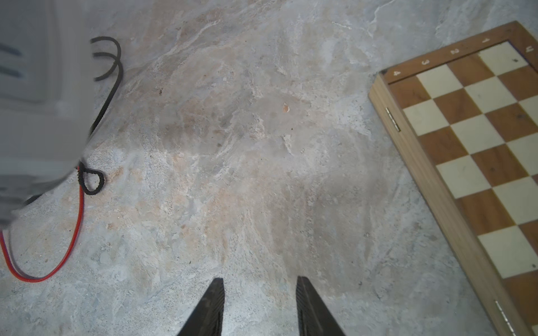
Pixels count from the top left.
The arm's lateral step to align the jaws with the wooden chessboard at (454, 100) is 16.4 centimetres to the right.
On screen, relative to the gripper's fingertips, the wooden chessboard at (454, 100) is higher.
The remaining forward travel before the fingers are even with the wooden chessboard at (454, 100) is 10.5 centimetres.
